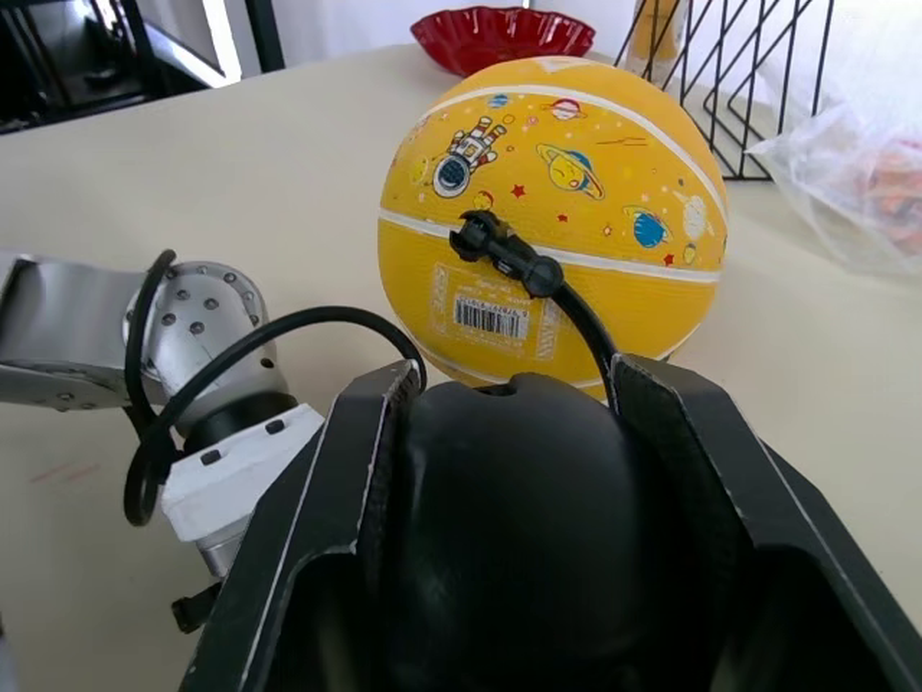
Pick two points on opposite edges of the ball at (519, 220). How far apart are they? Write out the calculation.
Physical span: about 15.3 cm
Edge pixels: (381, 208), (725, 239)
Span in pixels = sqrt((725 - 381)^2 + (239 - 208)^2) = 345 px
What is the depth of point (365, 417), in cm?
7.4
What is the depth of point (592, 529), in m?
0.066
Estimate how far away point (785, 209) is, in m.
0.461
